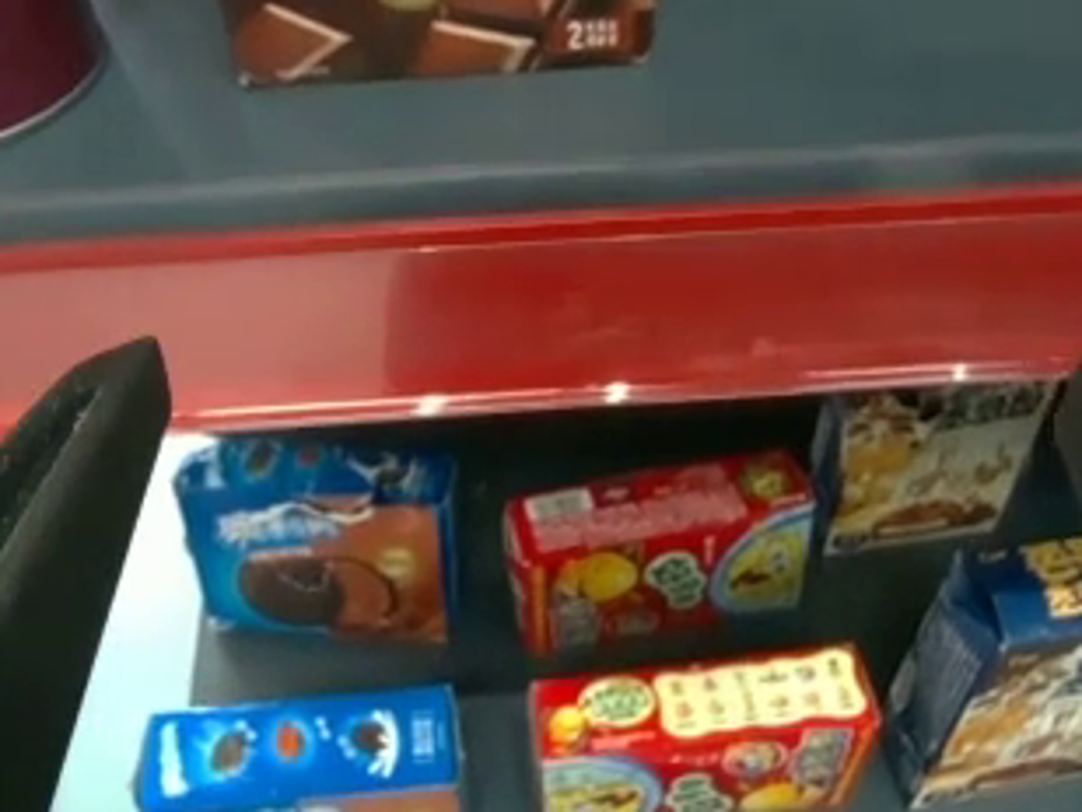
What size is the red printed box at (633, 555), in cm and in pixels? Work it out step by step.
Physical span: about 15.2 cm
Edges: (509, 578), (809, 524)
Span in the image = sqrt((809 - 509)^2 + (578 - 524)^2) = 305 px
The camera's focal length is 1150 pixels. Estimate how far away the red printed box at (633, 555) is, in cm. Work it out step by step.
Distance from the camera = focal length * physical span / span in the image = 1150 * 15.2 / 305 = 57.3 cm
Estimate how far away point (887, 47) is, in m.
0.255
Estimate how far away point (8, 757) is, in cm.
8.9
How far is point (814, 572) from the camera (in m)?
0.639
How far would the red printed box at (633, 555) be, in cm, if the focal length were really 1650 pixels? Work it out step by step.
Distance from the camera = focal length * physical span / span in the image = 1650 * 15.2 / 305 = 82.2 cm
